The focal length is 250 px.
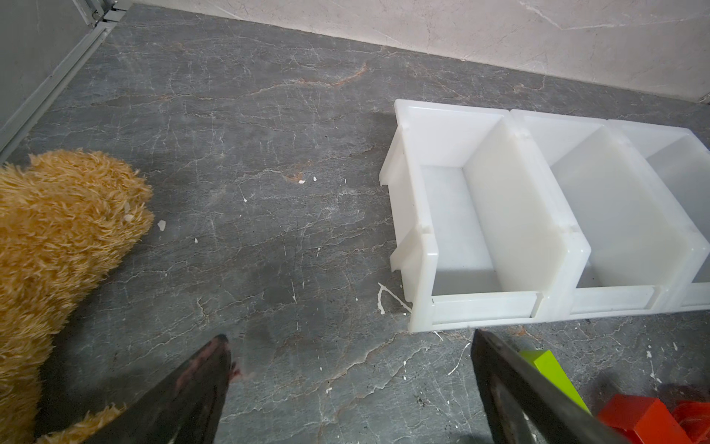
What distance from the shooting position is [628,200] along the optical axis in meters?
0.24

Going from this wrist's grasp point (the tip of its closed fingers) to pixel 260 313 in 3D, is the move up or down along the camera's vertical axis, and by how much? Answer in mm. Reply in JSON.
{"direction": "down", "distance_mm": 25}

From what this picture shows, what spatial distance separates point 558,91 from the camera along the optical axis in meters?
0.43

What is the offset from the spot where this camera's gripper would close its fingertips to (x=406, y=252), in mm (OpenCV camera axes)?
(43, -20, 110)

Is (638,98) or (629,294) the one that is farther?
(638,98)

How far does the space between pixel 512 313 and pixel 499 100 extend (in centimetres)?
32.4

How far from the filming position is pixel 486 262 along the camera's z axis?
0.831 feet

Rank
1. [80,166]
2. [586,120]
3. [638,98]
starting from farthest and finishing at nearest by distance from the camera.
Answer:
[638,98] > [586,120] > [80,166]

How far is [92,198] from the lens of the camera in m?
0.14

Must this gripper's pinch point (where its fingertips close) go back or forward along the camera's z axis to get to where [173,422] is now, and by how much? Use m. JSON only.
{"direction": "back", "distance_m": 0.027}

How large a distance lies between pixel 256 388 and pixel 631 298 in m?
0.32

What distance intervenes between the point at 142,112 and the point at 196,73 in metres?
0.08

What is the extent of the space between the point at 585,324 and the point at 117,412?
14.80 inches

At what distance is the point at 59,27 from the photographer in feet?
1.06

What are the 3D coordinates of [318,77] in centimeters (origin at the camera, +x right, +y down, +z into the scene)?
(-5.0, -17.5, 34.4)

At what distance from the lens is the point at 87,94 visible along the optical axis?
0.27 meters

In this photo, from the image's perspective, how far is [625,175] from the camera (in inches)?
9.48

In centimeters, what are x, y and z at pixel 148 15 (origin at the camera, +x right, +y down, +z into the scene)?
(-29.2, -26.1, 35.0)

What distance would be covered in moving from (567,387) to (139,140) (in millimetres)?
433

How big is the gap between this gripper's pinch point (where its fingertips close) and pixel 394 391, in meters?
0.13

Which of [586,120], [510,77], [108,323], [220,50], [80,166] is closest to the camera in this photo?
[80,166]

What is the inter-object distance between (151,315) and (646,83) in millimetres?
840

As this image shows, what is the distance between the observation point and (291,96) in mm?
321

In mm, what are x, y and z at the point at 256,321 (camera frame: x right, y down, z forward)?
(-78, 81, 199)

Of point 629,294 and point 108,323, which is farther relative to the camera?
point 629,294

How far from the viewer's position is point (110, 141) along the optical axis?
251 mm
